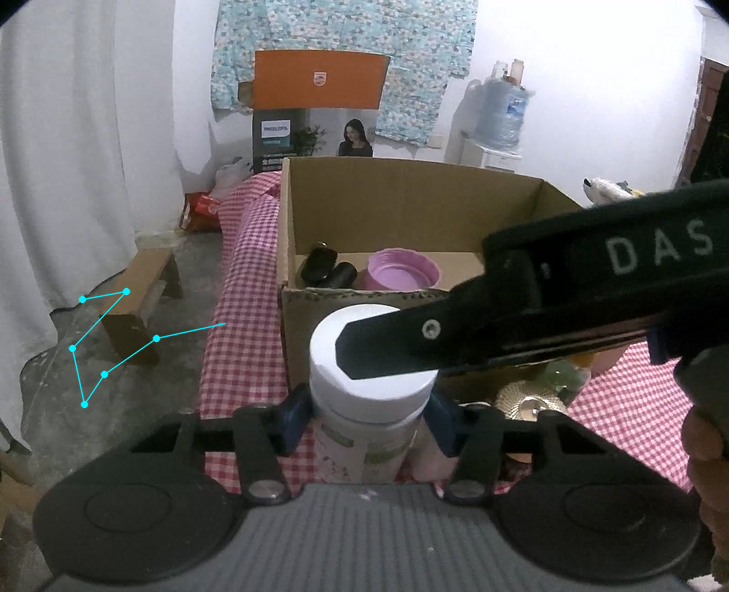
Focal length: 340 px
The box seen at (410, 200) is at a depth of 0.4 m.
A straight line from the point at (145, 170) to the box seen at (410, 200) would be 1.4 m long.
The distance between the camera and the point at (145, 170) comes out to 1.1 m.
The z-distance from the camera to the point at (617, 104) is 1.5 m.
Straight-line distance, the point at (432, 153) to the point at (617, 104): 1.4 m.
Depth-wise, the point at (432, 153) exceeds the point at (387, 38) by 0.5 m.
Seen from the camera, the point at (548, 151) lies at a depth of 1.8 m.
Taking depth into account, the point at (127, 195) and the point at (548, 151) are 2.3 m apart.
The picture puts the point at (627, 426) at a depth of 0.2 m.
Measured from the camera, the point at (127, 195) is 1.2 m away.
